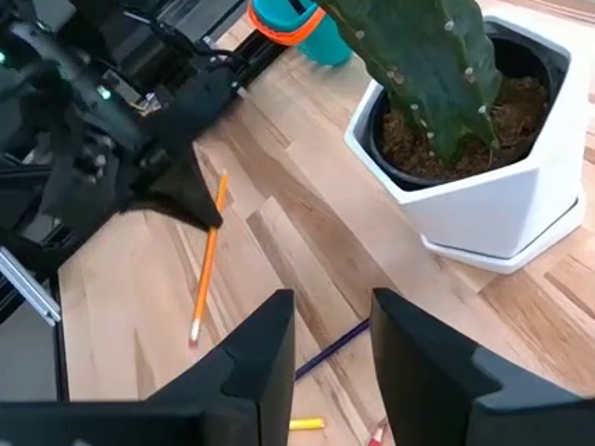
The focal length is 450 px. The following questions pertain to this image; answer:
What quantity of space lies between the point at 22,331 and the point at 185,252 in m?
0.338

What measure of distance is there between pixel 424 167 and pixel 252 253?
259 mm

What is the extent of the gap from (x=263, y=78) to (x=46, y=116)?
16.97 inches

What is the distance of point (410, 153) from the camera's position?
299 millimetres

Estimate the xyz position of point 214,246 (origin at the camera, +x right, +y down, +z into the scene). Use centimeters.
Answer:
(-9.9, 2.8, 54.0)

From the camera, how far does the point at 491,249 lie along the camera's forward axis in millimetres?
326

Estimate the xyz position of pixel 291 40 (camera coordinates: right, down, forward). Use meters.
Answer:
(-0.007, -0.207, 0.515)

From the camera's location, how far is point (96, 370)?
0.548 meters

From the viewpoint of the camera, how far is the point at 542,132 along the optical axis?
0.236 metres

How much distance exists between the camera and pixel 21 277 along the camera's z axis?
65.2 cm

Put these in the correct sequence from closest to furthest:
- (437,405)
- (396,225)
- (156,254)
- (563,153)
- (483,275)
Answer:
(437,405), (563,153), (483,275), (396,225), (156,254)

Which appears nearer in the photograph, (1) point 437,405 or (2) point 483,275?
(1) point 437,405

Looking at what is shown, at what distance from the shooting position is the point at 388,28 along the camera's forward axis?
206 mm

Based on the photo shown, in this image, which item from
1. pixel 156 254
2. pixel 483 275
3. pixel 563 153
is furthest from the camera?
pixel 156 254

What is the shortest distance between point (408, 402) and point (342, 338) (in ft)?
1.045

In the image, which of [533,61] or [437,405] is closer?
[437,405]

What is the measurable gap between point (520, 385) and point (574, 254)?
1.034 ft

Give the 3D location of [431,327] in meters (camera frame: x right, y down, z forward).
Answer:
(0.025, 0.019, 0.083)

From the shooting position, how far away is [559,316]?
12.34 inches

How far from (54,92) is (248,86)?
0.429m

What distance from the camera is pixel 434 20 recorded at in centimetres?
20.7

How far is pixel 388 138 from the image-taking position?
0.316 meters

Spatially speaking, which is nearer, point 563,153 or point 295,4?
point 563,153
